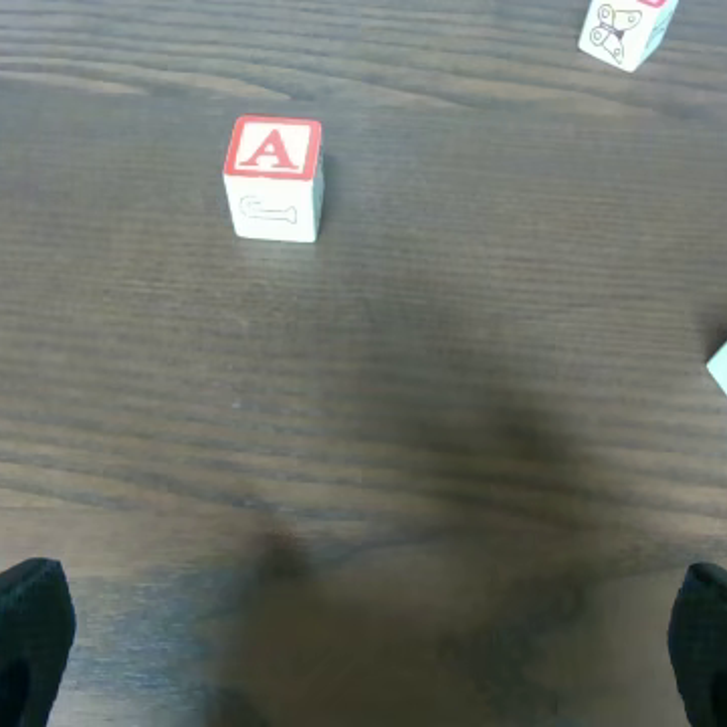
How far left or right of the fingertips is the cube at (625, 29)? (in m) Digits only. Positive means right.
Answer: +0.112
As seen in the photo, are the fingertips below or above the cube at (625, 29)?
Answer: below
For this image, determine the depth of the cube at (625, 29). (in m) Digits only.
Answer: 0.281
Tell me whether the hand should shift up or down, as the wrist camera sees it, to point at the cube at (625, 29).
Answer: up
